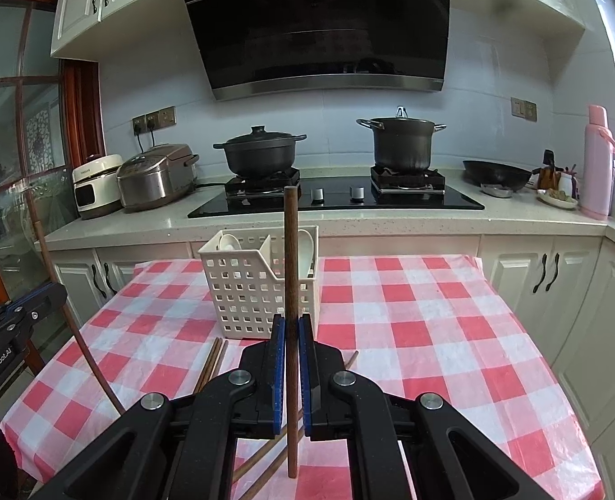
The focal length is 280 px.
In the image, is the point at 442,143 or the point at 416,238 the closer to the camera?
the point at 416,238

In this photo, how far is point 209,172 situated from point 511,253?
120.8 centimetres

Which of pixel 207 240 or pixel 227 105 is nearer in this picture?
pixel 207 240

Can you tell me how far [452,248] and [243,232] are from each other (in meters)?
0.491

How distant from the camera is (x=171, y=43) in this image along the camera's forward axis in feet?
3.017

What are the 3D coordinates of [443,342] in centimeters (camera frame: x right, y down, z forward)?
(19.9, 13.2, 35.4)

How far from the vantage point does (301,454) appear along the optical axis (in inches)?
8.81

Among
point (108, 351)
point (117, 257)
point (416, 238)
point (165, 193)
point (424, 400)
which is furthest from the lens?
point (165, 193)

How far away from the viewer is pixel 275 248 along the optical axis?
1.353ft

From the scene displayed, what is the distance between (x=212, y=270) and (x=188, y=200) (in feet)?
2.325

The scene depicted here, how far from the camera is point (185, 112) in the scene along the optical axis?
106.8cm

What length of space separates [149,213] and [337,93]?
0.858 meters

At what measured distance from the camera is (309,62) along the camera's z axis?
0.843 metres

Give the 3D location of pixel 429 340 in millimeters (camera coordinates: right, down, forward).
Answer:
(179, 130, 362)

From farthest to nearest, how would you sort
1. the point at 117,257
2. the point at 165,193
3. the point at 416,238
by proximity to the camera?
the point at 165,193
the point at 117,257
the point at 416,238

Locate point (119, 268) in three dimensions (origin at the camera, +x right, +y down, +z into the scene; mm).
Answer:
(-596, 57, 738)

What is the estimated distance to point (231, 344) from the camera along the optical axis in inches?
15.21

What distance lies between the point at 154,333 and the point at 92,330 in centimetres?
15.8

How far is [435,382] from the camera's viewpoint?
29.2 centimetres

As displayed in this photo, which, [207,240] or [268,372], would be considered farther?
[207,240]

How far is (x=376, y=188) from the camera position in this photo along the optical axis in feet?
2.716

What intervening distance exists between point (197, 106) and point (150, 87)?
30.0cm

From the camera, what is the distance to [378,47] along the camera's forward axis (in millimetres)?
777
